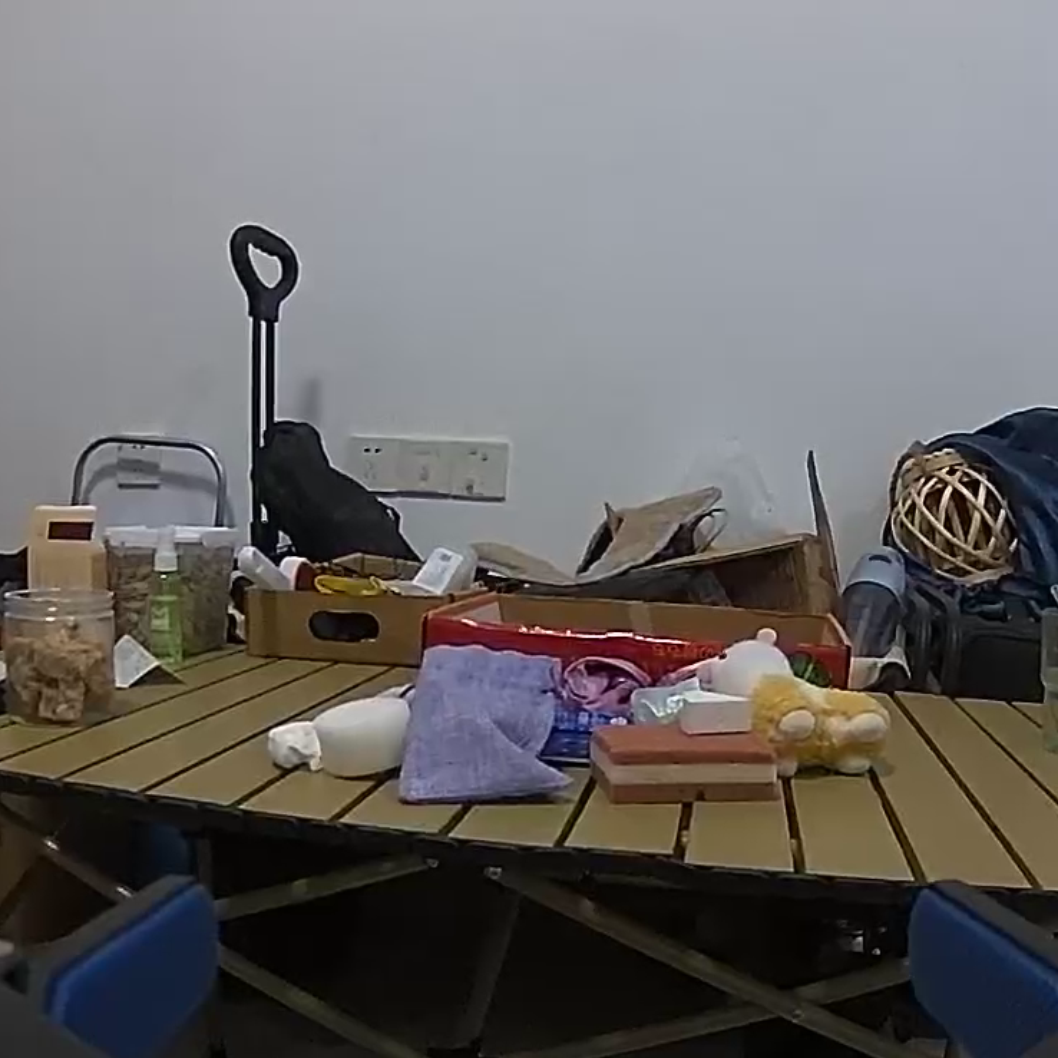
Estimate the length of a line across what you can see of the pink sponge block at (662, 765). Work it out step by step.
Actual size ≈ 10.9 cm
Opposite edges: (594, 765), (780, 765)
Size in pixels = 780 - 594 = 186 px
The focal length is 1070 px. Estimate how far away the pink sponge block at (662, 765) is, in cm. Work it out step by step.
Distance from the camera = focal length × actual size / size in pixels = 1070 × 10.9 / 186 = 62.7 cm
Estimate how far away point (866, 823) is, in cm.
57.2
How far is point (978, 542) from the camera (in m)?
1.336
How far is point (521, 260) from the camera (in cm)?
155.2
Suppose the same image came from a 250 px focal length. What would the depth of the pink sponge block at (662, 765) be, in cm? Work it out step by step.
Distance from the camera = focal length × actual size / size in pixels = 250 × 10.9 / 186 = 14.7 cm
